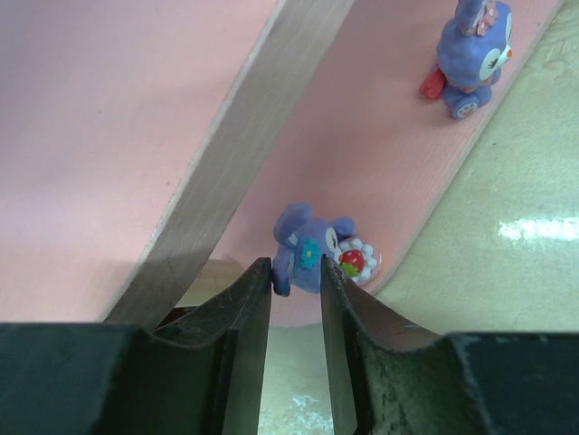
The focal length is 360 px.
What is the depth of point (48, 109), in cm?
7.9
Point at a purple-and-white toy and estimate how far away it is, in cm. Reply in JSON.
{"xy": [473, 50], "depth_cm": 14.9}
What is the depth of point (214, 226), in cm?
6.6
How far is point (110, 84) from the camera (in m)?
0.069
